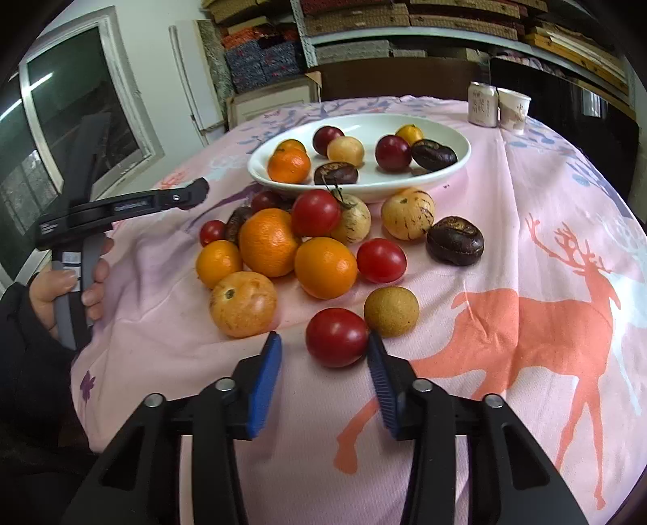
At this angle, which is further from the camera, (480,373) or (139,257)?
(139,257)

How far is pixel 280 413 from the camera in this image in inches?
4.29

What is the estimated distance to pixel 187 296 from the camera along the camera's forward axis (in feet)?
0.595

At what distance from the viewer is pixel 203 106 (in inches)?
45.37

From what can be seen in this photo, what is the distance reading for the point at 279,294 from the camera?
0.539 feet

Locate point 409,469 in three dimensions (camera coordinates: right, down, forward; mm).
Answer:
(36, 82, 77)

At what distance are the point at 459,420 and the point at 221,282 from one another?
5.66 inches

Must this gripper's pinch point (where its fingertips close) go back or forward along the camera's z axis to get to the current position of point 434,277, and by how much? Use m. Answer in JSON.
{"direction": "forward", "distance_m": 0.020}

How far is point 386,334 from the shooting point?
0.121m

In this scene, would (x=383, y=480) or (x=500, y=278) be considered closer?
(x=383, y=480)

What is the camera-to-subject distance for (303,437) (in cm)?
9.7

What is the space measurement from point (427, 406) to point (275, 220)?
133 millimetres

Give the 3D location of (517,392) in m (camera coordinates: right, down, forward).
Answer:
(0.094, 0.057, 0.084)

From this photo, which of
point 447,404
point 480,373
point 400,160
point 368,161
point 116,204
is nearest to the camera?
point 447,404

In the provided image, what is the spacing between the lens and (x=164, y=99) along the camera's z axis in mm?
918

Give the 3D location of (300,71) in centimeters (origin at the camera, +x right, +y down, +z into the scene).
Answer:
(-14.5, -118.3, 108.4)

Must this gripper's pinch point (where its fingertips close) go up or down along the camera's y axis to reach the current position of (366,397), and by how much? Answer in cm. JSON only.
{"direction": "down", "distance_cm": 2.2}

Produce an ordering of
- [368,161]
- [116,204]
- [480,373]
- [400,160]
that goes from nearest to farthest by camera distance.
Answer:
1. [480,373]
2. [116,204]
3. [400,160]
4. [368,161]

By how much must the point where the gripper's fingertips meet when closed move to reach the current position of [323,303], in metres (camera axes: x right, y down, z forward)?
(-0.002, -0.019, 0.022)

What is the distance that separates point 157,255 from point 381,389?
0.265 metres

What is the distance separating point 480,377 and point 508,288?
0.064 meters

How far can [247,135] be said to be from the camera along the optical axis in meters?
0.500

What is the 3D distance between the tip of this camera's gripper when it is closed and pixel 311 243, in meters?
0.058

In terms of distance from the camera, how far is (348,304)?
0.148 meters

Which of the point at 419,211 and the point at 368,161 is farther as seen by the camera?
the point at 368,161

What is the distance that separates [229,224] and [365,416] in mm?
176

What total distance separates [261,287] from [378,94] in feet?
4.193
